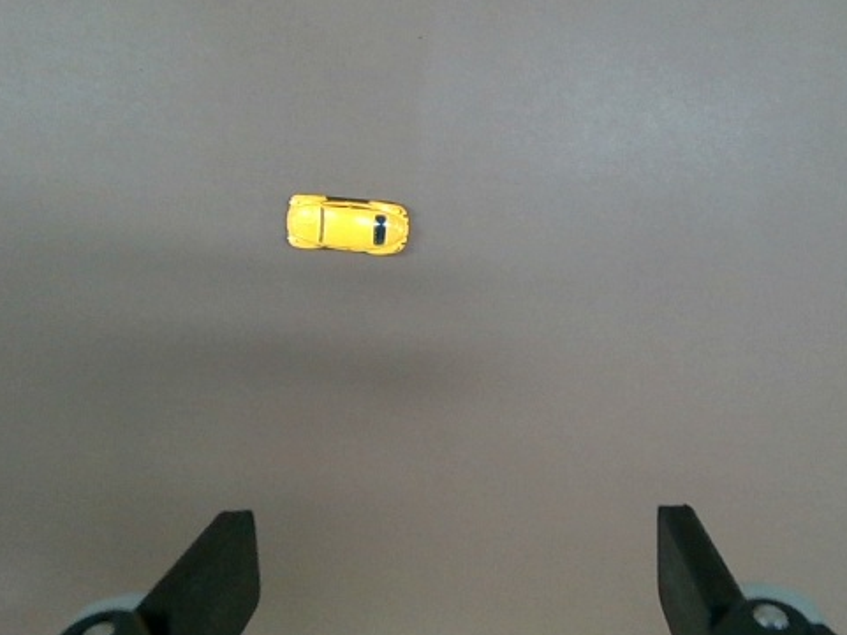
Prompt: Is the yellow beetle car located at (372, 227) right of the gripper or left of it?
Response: left

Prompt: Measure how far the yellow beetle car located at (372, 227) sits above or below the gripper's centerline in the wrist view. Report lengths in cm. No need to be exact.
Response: 5 up

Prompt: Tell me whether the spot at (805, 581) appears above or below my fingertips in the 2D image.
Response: Below.

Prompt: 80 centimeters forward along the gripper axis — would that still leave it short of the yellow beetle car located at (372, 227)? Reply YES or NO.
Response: NO.

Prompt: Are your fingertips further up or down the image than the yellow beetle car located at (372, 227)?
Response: Down.

